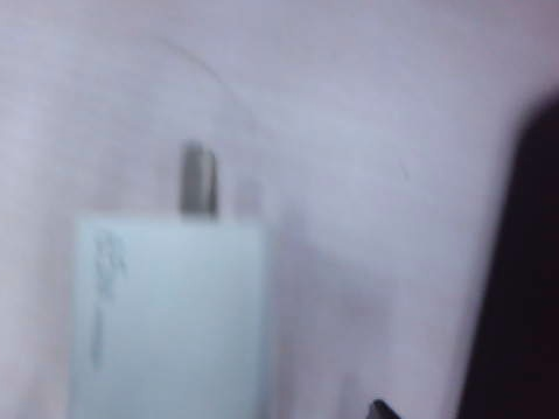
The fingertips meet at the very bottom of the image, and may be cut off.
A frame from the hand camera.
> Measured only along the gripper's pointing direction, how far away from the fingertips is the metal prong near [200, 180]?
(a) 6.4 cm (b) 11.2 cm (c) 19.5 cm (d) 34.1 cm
a
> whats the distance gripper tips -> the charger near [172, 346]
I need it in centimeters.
1.3 cm
